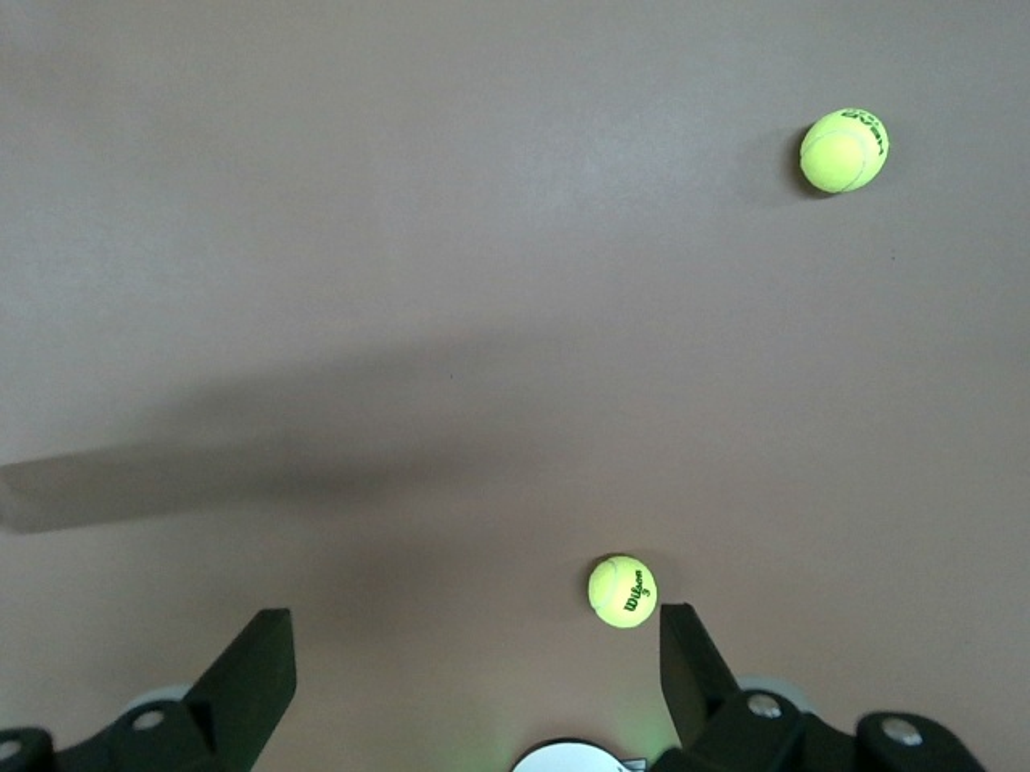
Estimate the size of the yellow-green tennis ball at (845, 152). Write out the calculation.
Actual size: about 6.5 cm
Opposite edges: (816, 123), (871, 177)
Size in pixels = sqrt((871 - 816)^2 + (177 - 123)^2) = 77 px
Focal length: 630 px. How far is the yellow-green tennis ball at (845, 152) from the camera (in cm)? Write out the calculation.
Distance = focal length * actual size / size in pixels = 630 * 6.5 / 77 = 53.2 cm
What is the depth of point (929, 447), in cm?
62.6
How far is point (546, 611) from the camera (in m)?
0.68
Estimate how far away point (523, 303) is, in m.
0.60
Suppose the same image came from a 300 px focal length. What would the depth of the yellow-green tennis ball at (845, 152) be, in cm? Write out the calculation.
Distance = focal length * actual size / size in pixels = 300 * 6.5 / 77 = 25.3 cm
